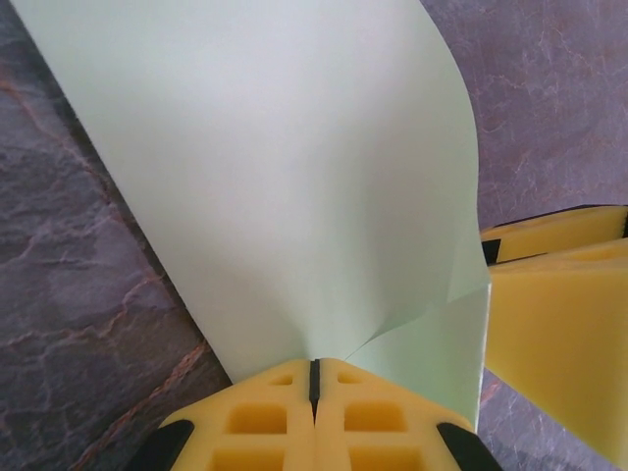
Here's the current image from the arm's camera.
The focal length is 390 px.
Question: What's the distance between the spot at pixel (426, 78) and the sheet @ (294, 186)? Answer in inches. Tell me briefly.
Answer: 2.6 inches or so.

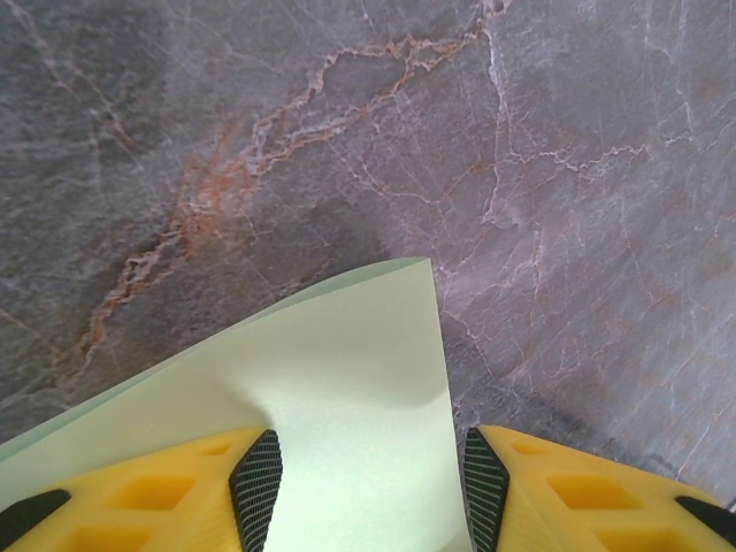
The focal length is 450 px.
Question: What's the distance between the spot at pixel (61, 297) and the paper @ (345, 368)? Answer in inches. Tell me briefly.
Answer: 2.1 inches or so.

